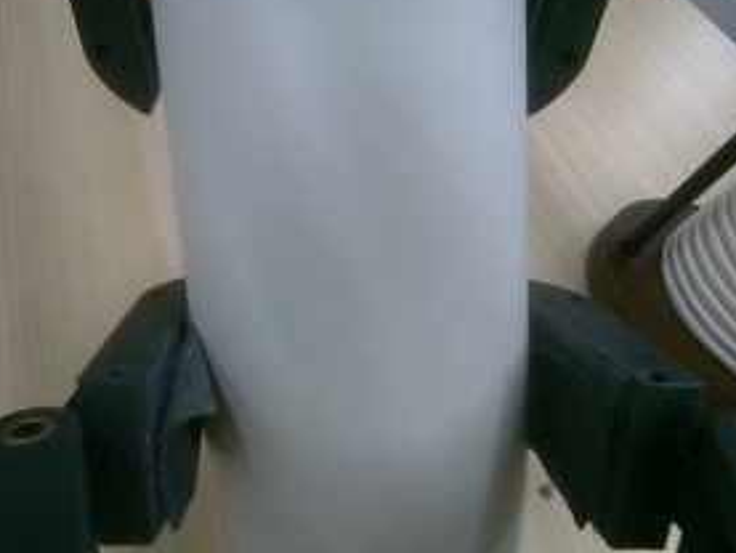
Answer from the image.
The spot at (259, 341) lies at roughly seven centimetres from the camera.
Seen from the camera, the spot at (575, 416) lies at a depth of eight centimetres.
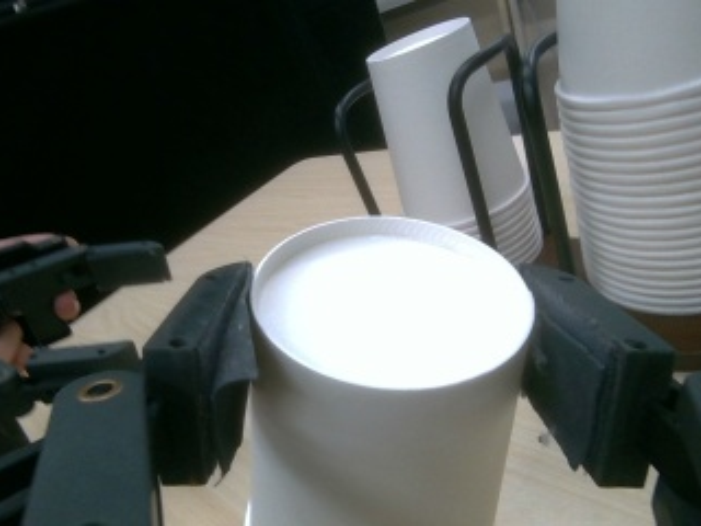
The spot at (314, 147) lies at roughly one hundred thirty-seven centimetres from the camera.
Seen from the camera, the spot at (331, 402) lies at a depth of seven centimetres.
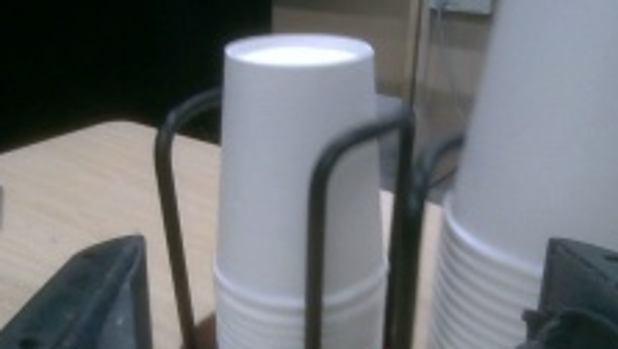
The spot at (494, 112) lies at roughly seventeen centimetres from the camera.
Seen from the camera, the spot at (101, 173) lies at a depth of fifty-one centimetres.
